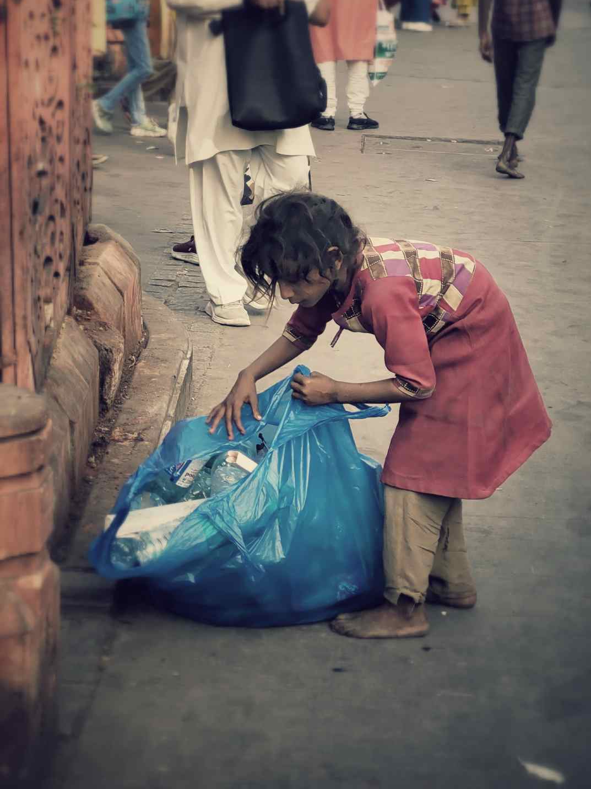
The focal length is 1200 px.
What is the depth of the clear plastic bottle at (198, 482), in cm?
303.7
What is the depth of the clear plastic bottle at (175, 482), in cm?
303.1
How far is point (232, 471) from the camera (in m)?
3.01
